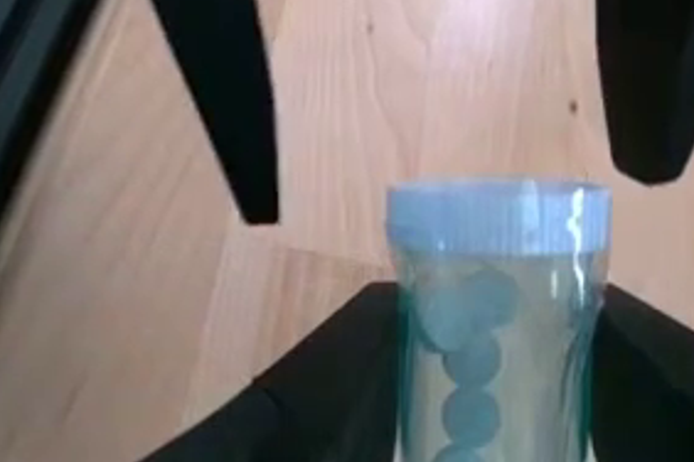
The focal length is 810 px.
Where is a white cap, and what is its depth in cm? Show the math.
Pixel: (478, 217)
Endpoints: (387, 217), (606, 217)
Size in pixels = 606 - 387 = 219 px
Actual size ~ 2.5 cm
Distance = focal length * actual size / size in pixels = 810 * 2.5 / 219 = 9.2 cm
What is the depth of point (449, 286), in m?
0.089
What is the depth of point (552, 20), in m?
0.281
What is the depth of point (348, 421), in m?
0.072
